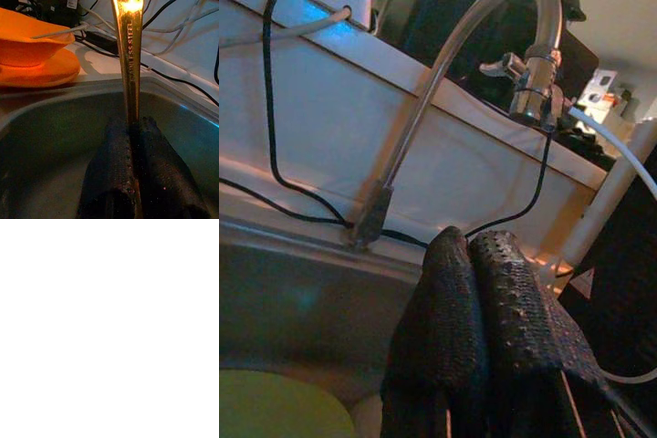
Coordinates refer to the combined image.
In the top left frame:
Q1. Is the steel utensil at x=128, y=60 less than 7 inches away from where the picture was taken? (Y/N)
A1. Y

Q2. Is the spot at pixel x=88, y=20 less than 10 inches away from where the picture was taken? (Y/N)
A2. N

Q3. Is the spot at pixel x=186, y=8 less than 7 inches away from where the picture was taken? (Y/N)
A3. N

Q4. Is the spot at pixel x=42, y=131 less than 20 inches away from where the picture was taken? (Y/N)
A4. Y

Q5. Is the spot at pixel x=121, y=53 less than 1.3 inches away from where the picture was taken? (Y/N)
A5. N

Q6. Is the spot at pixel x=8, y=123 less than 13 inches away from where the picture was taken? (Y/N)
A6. Y

